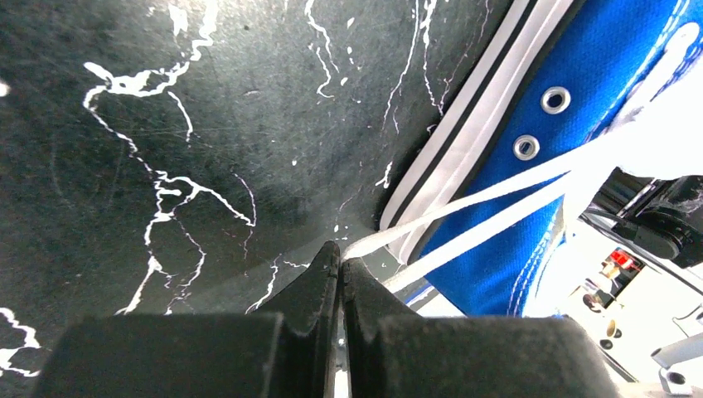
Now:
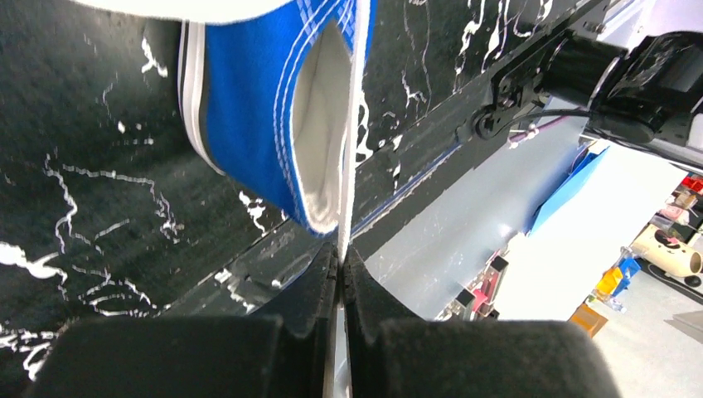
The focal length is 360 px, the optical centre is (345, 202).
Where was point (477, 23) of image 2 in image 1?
hidden
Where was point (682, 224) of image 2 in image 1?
[605, 291]
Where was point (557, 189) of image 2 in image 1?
hidden
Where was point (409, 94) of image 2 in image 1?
hidden
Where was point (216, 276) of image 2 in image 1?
hidden
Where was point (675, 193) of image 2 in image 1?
[603, 263]
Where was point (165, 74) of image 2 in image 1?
[386, 186]
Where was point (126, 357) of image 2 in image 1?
on the gripper
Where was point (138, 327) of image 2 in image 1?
on the gripper
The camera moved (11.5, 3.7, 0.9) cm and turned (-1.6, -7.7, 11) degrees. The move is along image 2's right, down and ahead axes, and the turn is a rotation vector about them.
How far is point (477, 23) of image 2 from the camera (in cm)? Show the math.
In image 1: hidden, so can't triangulate
Depth: about 27.3 cm
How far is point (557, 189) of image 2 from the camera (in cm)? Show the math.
In image 1: hidden, so can't triangulate
Depth: about 73.4 cm
